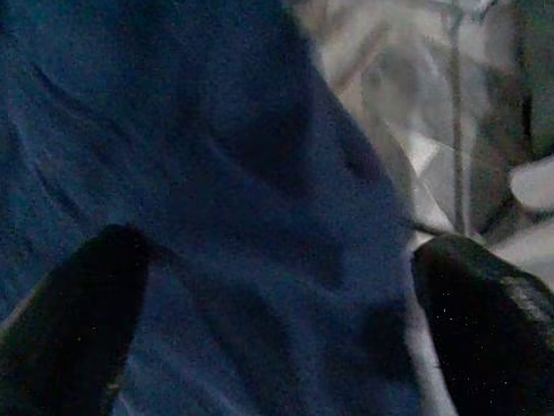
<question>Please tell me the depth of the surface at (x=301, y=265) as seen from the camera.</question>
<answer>Approximately 0.086 m.</answer>
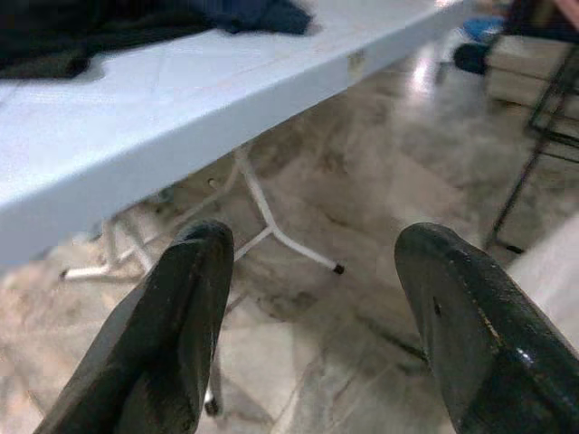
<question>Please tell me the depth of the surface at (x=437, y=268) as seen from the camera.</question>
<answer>Approximately 0.078 m.</answer>
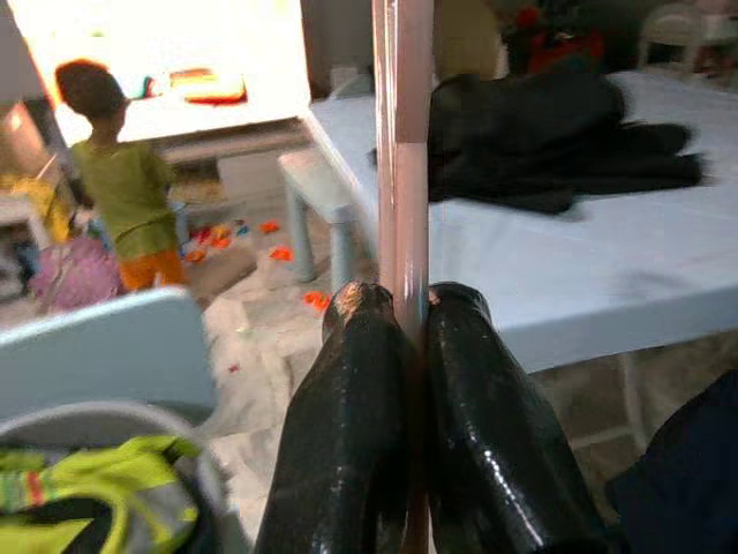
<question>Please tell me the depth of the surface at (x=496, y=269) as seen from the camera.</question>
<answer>Approximately 0.339 m.</answer>
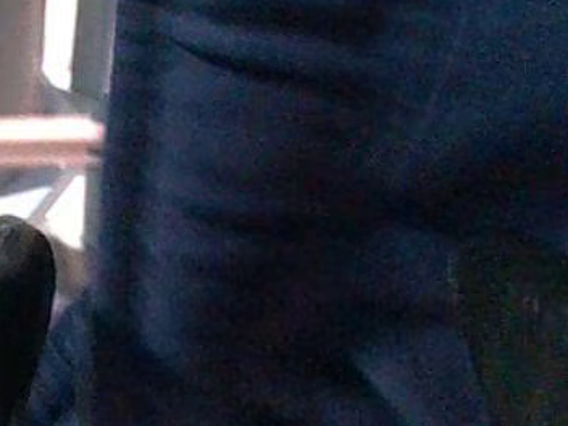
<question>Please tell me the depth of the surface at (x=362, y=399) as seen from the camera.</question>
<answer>Approximately 0.123 m.</answer>
